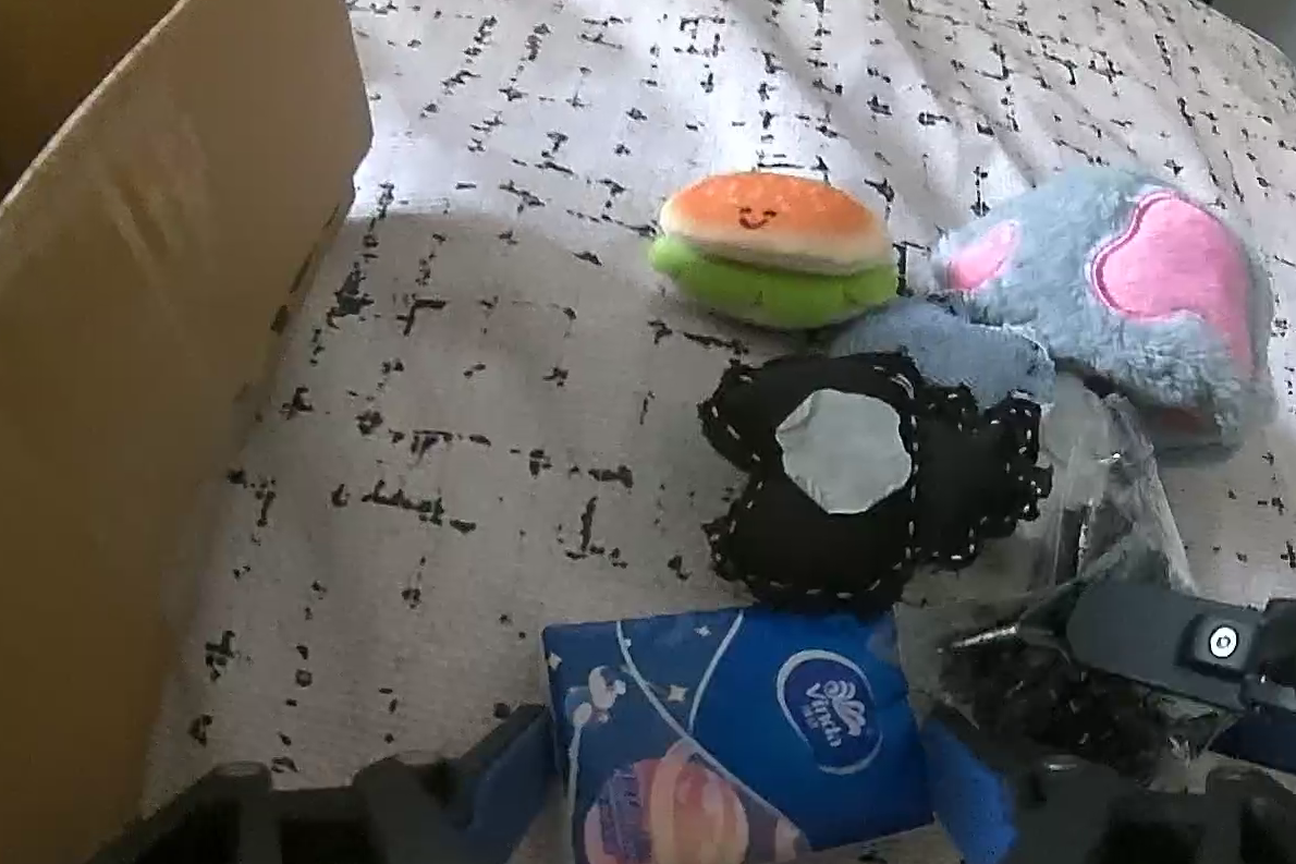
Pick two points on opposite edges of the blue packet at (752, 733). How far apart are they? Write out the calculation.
Real size ≈ 6.5 cm
Endpoints: (559, 762), (909, 711)
Size in the image = √((909 − 559)² + (762 − 711)²) = 354 px
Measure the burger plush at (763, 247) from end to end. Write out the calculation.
Real size ≈ 6.0 cm
Endpoints: (660, 227), (898, 275)
Size in the image = √((898 − 660)² + (275 − 227)²) = 243 px
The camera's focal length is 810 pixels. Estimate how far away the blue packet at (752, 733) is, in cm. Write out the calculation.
Distance = focal length × real size / size in the image = 810 × 6.5 / 354 = 14.9 cm
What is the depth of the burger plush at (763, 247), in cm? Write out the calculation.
Distance = focal length × real size / size in the image = 810 × 6.0 / 243 = 20.0 cm
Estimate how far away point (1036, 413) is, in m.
0.157
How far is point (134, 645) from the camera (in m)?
0.116
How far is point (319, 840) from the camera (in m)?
0.080
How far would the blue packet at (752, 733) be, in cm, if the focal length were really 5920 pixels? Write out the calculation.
Distance = focal length × real size / size in the image = 5920 × 6.5 / 354 = 108.7 cm
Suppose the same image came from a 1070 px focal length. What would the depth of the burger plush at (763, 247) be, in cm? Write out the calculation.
Distance = focal length × real size / size in the image = 1070 × 6.0 / 243 = 26.4 cm
